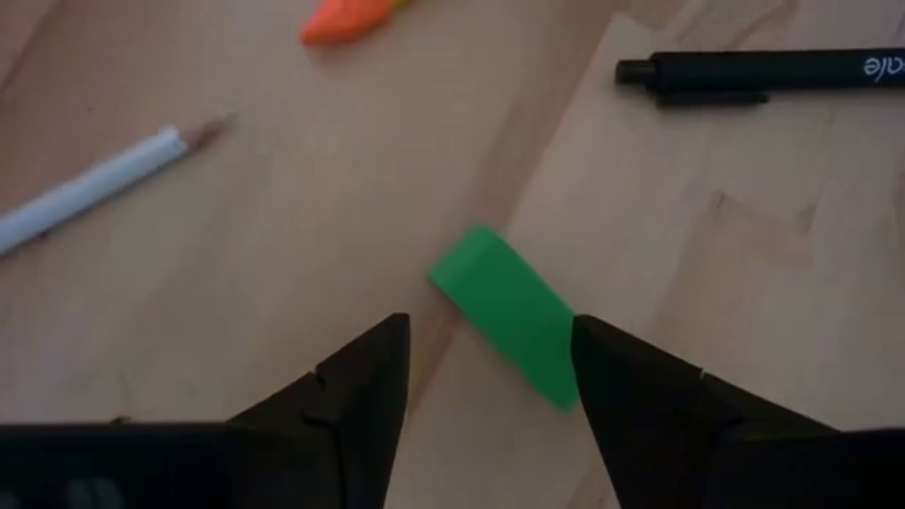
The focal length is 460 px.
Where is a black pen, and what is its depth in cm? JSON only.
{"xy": [772, 71], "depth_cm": 13.1}
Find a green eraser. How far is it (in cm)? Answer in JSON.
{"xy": [512, 314], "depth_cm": 12.2}
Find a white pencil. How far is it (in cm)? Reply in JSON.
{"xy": [98, 180], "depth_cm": 12.0}
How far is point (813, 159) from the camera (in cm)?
13.8
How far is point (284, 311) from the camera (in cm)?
12.2
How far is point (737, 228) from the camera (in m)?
0.13
